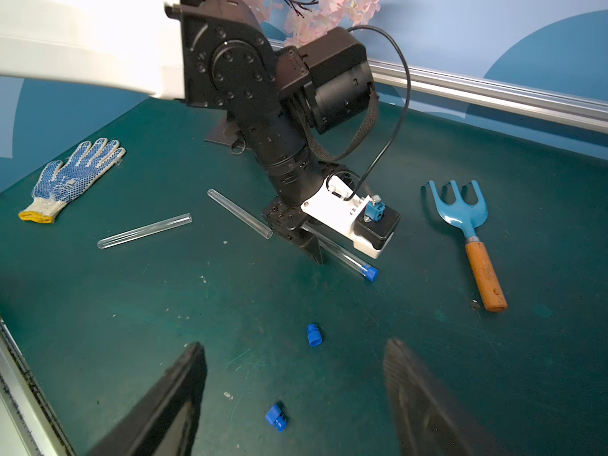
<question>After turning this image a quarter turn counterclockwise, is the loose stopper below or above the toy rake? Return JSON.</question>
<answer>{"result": "below"}</answer>
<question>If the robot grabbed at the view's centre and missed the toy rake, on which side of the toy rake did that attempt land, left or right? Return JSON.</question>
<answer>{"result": "left"}</answer>
